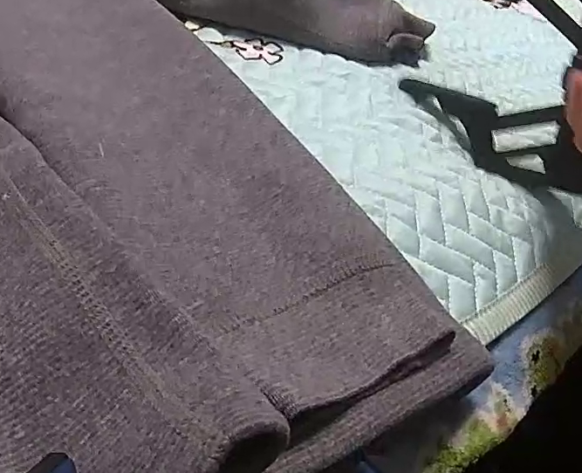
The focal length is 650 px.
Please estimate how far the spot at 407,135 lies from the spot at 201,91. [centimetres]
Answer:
13.2 cm
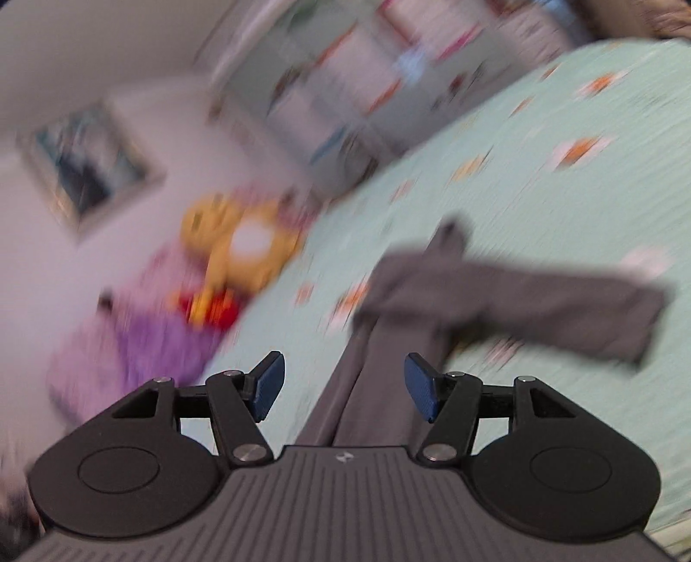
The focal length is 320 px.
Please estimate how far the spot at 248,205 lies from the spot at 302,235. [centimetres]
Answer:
40.1 cm
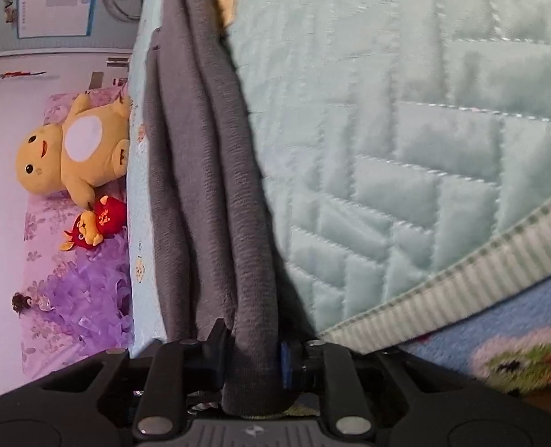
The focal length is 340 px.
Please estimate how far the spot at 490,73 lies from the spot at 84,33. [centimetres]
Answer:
285.4 cm
